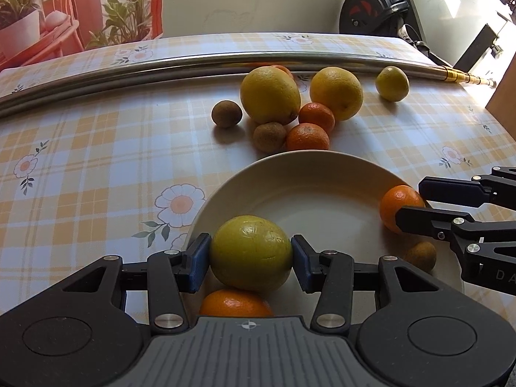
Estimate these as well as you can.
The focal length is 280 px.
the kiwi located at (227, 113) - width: 2.7 cm
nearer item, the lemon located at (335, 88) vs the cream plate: The cream plate
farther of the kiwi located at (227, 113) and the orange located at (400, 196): The kiwi
